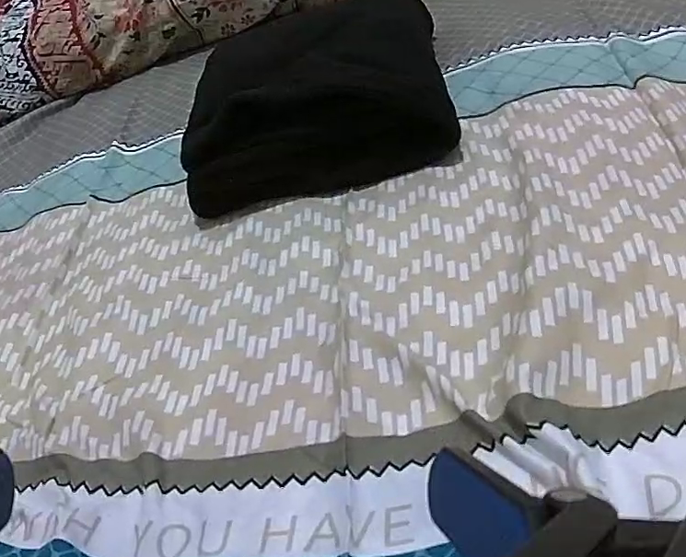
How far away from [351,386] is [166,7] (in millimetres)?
557

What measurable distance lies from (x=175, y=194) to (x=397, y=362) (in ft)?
0.889

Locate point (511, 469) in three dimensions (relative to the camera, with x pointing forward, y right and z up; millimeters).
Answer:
(260, 69, -75)

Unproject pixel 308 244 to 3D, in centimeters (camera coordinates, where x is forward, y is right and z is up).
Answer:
(43.2, -2.2, 2.1)

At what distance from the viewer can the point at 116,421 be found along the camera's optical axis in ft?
1.143

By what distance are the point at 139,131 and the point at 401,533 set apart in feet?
1.635

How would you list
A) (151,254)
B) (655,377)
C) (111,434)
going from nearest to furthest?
(655,377) < (111,434) < (151,254)

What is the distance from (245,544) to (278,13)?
63.8 centimetres

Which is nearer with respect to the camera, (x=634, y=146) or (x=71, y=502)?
(x=71, y=502)

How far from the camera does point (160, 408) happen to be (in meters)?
0.352

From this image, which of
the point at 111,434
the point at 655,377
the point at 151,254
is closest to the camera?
the point at 655,377

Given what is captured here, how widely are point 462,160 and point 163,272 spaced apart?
21.4 cm

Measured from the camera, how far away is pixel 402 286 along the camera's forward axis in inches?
14.76

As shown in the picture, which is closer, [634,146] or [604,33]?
[634,146]

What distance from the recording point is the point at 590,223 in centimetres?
35.7

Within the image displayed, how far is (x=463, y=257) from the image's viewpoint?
37.9 centimetres

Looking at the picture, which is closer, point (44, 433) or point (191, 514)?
point (191, 514)

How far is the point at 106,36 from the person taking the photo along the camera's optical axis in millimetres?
719

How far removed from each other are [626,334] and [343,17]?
1.157ft

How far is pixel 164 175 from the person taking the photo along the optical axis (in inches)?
21.77

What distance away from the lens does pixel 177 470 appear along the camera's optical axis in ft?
1.029

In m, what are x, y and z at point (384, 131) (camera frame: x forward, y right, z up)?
(0.452, 0.029, 0.098)

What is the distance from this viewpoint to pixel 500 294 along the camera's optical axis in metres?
0.345
